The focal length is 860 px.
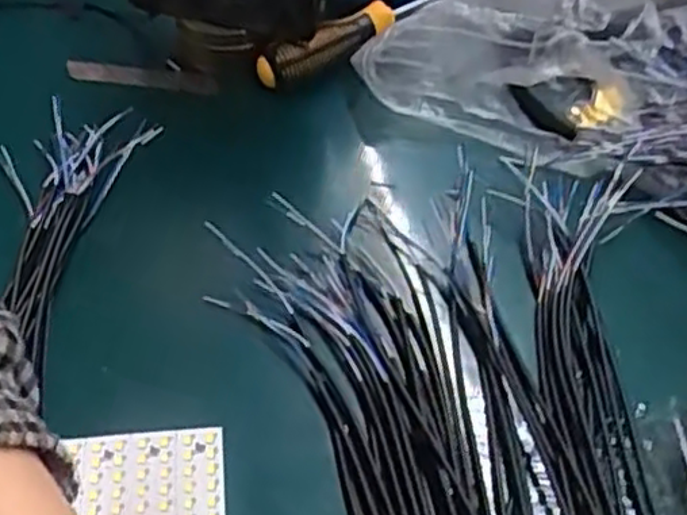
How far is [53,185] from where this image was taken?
437 millimetres

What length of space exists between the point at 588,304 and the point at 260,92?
22.9 centimetres

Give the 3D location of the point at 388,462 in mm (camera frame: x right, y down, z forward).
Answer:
(18, 82, 342)

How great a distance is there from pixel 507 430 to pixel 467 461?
0.071 feet

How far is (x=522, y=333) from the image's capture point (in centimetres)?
38.7

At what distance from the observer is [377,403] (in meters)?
0.358

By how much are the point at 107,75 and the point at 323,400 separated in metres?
0.273

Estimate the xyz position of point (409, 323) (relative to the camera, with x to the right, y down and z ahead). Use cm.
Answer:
(3.0, 3.1, 39.8)

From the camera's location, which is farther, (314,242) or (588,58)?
(588,58)

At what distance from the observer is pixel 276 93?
19.77 inches

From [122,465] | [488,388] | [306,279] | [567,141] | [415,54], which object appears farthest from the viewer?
[415,54]

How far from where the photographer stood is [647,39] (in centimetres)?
47.6

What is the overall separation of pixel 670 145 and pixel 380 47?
0.539 feet

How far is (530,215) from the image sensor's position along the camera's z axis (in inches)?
16.43

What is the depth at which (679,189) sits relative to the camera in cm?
40.9

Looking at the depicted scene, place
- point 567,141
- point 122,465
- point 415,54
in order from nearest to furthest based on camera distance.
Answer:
point 122,465
point 567,141
point 415,54

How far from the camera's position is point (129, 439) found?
1.102ft

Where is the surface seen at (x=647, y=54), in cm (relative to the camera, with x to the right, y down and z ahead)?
(15.9, -10.7, 46.5)

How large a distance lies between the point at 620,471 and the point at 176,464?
174mm

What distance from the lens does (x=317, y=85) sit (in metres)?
0.504

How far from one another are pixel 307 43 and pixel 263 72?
0.032 meters

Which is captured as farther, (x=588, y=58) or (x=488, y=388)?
(x=588, y=58)
